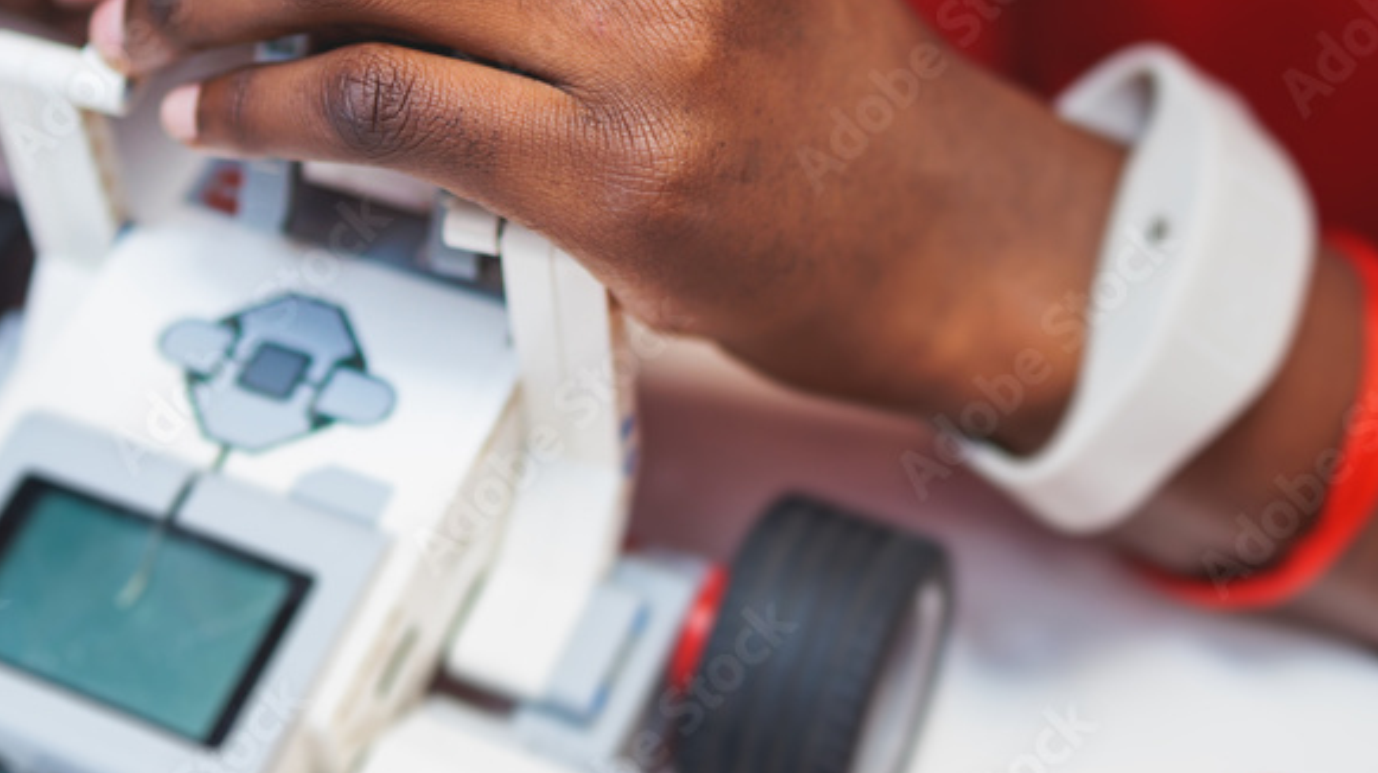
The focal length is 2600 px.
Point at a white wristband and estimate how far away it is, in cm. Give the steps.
Position in the image: (1170, 292)
Endpoints: (1104, 529), (1222, 88)
Span in the image = sqrt((1222 - 1104)^2 + (529 - 88)^2) = 457 px
Real span: about 5.7 cm
Depth = focal length * real span / span in the image = 2600 * 5.7 / 457 = 32.4 cm
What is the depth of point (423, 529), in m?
0.299
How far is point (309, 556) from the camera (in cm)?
29.7
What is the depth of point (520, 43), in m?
0.288
